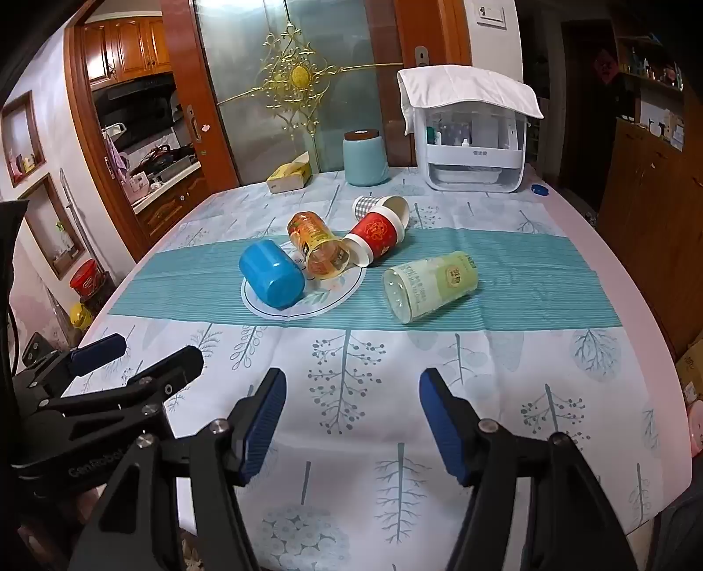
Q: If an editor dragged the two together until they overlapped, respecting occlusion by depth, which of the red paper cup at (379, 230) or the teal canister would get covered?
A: the teal canister
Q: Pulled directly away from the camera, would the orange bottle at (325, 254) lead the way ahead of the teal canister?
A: no
